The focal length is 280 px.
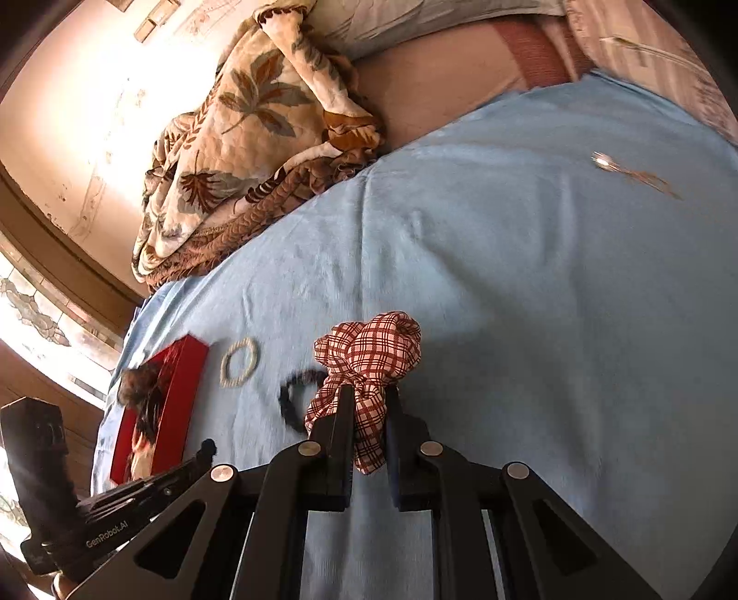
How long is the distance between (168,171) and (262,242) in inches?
12.52

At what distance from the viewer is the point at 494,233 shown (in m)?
0.18

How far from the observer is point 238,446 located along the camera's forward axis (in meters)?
0.21

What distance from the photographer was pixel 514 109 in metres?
0.25

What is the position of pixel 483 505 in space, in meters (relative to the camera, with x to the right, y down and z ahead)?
(0.033, 0.051, 0.060)

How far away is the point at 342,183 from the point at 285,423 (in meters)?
0.33

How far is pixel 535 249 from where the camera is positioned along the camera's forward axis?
5.93 inches

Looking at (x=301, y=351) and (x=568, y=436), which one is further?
(x=301, y=351)

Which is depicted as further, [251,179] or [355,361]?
[251,179]

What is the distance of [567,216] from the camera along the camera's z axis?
0.15 meters

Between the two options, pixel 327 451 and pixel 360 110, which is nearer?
pixel 327 451

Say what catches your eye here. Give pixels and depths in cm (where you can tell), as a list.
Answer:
- puffy red-and-white checked fabric scrunchie (369, 351): 11.7 cm
- thin chain (637, 173)

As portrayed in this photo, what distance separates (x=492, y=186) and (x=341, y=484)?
23.5cm

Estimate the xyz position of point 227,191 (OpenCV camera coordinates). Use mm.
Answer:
(-222, -206, 386)

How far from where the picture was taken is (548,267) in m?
0.14

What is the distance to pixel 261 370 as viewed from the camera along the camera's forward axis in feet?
0.80

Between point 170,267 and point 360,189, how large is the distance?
0.60m

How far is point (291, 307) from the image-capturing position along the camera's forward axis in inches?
10.55
